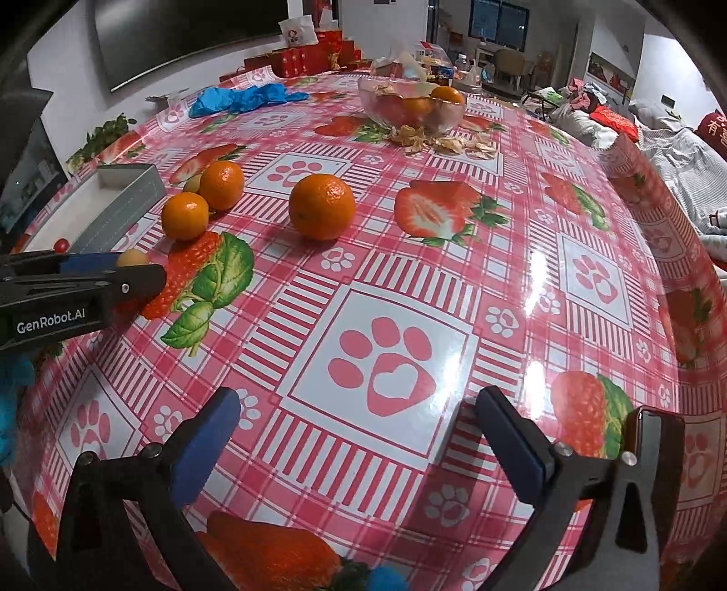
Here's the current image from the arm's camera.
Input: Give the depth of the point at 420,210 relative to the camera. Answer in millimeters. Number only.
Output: 179
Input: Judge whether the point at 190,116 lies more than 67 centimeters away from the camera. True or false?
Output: False.
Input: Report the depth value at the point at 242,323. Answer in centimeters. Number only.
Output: 13.3
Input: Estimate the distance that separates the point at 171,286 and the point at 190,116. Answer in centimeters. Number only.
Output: 44.0
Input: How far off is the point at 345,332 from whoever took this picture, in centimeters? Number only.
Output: 13.0
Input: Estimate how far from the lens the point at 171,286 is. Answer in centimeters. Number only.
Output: 14.8
